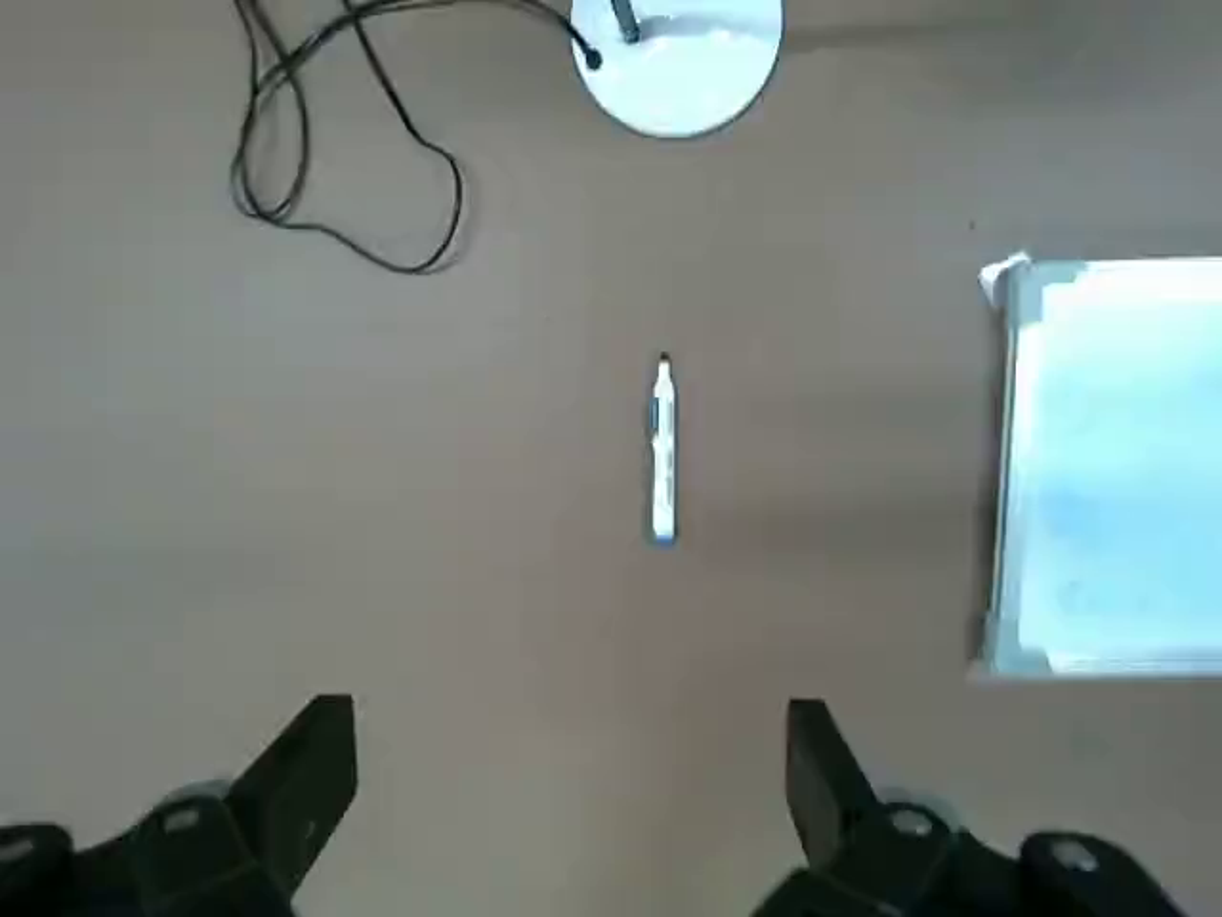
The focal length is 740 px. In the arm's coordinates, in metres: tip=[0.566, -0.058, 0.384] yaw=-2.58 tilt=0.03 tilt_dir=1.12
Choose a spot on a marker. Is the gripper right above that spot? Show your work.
Marker: pixel (659, 459)
Going straight down, the gripper lands at: (627, 461)
Gap right in the image ≈ 0.024 m
Gap up in the image ≈ 0.003 m
Image right, in the arm's axes = (cos(yaw), sin(yaw)) = (cos(-2.58), sin(-2.58)) = (-0.846, -0.533)
Image up, in the arm's axes = (-sin(yaw), cos(yaw)) = (0.533, -0.846)
Move = gap right * image right + gap up * image up = 0.024 * (-0.846, -0.533) + 0.003 * (0.533, -0.846) = (-0.019, -0.015) m
New position = tip + move = (0.566, -0.058) + (-0.019, -0.015) = (0.547, -0.073) m
Length of the move = sqrt((-0.019)^2 + (-0.015)^2) = 0.024 m
Lined up (within 0.02 m)? 0.024 >= 0.02, so no
